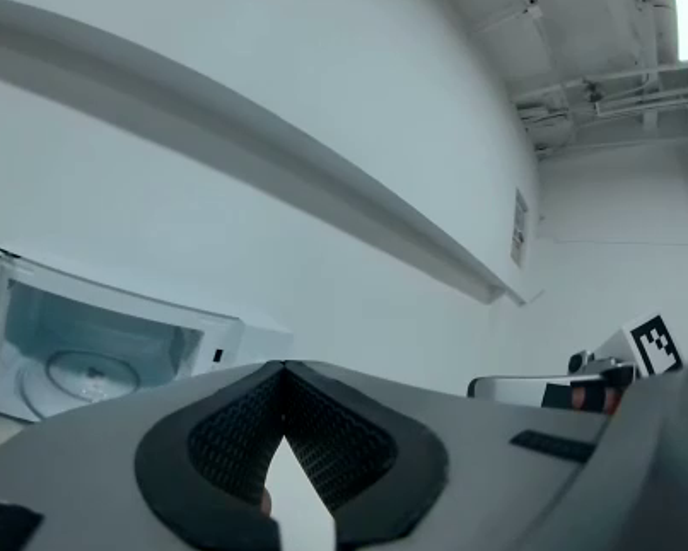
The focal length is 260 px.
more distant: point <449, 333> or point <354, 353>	Point <449, 333>.
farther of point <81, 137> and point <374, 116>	Point <374, 116>.
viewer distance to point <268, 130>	641 millimetres.
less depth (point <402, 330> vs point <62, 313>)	Point <62, 313>.
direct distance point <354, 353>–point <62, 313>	977 millimetres.
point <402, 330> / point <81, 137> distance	1404 millimetres.
